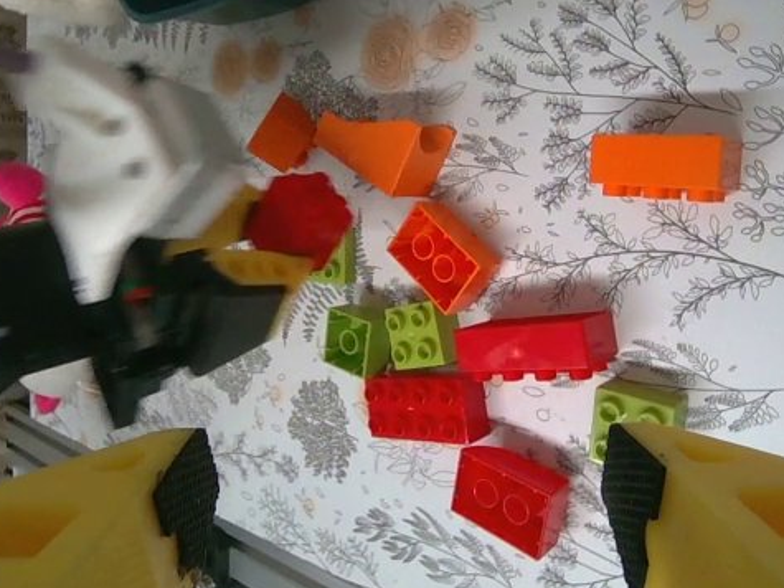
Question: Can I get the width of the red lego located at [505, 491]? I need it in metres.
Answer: 0.036 m

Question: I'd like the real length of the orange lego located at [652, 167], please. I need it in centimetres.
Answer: 5.4 cm

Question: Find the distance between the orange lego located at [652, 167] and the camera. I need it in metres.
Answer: 0.236 m

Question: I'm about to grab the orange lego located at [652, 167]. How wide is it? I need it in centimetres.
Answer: 2.3 cm

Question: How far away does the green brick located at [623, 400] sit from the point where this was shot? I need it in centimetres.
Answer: 25.7 cm

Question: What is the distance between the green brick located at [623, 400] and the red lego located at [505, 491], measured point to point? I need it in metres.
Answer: 0.072 m

